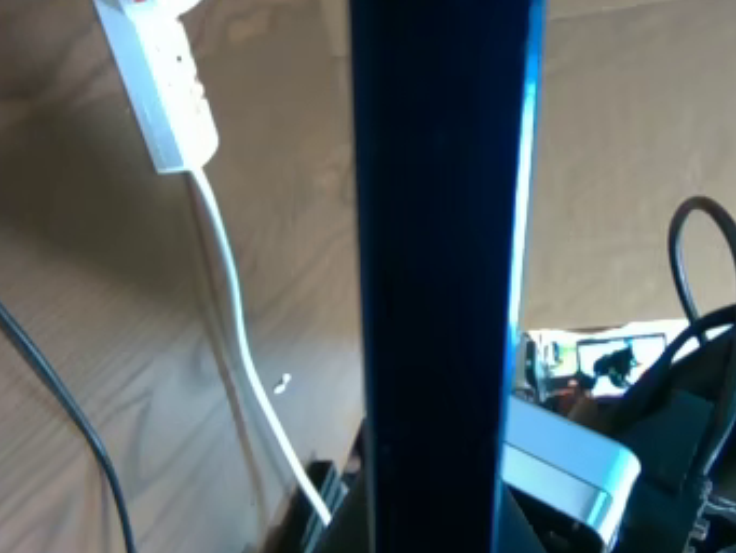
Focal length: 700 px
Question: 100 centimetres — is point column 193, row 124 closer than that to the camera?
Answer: yes

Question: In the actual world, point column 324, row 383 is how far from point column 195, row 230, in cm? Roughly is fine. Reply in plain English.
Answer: Point column 324, row 383 and point column 195, row 230 sit about 27 centimetres from each other.

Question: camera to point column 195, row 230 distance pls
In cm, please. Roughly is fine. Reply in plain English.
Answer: From where the picture was taken, point column 195, row 230 is about 54 centimetres away.

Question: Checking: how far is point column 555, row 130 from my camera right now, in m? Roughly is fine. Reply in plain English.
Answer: Point column 555, row 130 appears at a camera distance of 0.84 metres.

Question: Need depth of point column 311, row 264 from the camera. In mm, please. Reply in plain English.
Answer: Point column 311, row 264 has a depth from the camera of 757 millimetres.

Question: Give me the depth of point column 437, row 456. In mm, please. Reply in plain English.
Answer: Point column 437, row 456 is at a depth of 61 millimetres.

